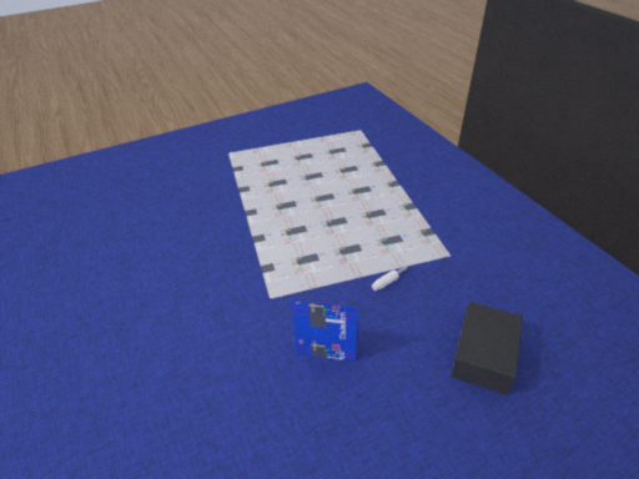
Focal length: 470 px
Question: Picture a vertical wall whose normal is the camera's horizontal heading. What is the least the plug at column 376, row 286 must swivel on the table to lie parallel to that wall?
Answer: Around 37°

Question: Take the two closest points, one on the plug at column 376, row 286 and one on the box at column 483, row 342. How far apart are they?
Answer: Around 3 inches

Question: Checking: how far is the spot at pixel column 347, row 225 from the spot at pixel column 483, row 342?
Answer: Around 9 inches

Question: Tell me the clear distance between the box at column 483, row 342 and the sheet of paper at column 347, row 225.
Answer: Around 3 inches

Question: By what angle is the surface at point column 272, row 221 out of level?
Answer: Around 0°

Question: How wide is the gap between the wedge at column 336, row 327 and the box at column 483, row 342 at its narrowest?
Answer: Around 3 inches

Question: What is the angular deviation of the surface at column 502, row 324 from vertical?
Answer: Around 90°

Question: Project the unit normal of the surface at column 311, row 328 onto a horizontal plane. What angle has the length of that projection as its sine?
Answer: Around 90°

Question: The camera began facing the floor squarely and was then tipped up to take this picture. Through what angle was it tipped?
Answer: Around 47°

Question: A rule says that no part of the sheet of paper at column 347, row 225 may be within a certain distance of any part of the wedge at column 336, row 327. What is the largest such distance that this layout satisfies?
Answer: Around 2 inches

